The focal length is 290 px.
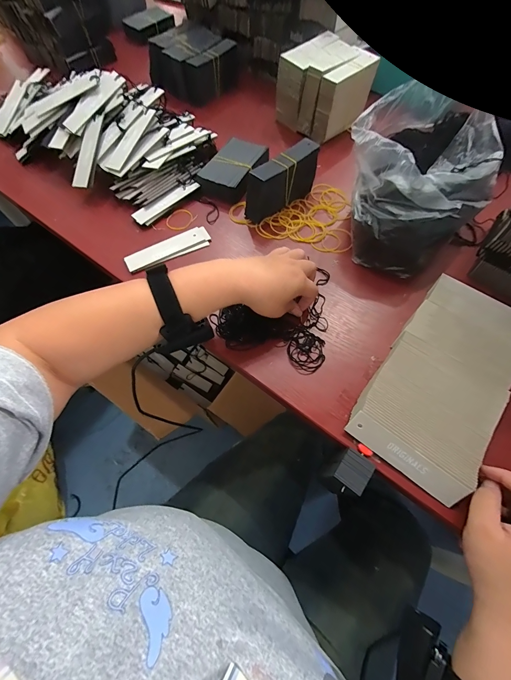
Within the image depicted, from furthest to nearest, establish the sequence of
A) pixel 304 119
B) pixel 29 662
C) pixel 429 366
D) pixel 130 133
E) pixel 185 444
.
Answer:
1. pixel 185 444
2. pixel 304 119
3. pixel 130 133
4. pixel 429 366
5. pixel 29 662

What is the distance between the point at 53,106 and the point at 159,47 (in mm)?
287

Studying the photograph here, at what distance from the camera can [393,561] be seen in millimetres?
485

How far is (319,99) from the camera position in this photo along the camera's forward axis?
0.54 m

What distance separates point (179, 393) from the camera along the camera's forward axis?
0.90m

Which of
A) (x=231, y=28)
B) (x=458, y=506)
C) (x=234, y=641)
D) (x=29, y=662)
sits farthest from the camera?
(x=231, y=28)

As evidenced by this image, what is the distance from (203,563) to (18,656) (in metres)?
0.11

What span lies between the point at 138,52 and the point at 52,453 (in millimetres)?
1220

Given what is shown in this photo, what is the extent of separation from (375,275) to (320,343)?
5.98 inches

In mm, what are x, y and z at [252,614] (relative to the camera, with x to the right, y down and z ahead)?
(-2, 189, 201)

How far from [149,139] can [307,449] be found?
2.048 feet

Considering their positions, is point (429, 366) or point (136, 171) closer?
point (429, 366)

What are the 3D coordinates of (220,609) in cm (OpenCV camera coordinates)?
(-2.3, 17.6, 19.1)

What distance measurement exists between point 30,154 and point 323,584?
2.997 feet

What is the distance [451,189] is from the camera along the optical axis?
1.181ft

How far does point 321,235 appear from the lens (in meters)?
0.48

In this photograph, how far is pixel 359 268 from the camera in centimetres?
45.1

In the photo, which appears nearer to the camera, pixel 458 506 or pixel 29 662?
pixel 29 662

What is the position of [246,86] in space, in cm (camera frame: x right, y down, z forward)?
(-2.1, -61.2, 70.6)

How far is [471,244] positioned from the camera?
474 mm

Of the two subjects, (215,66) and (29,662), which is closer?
(29,662)

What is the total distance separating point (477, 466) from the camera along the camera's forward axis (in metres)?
0.30

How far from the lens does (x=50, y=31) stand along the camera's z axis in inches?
25.65
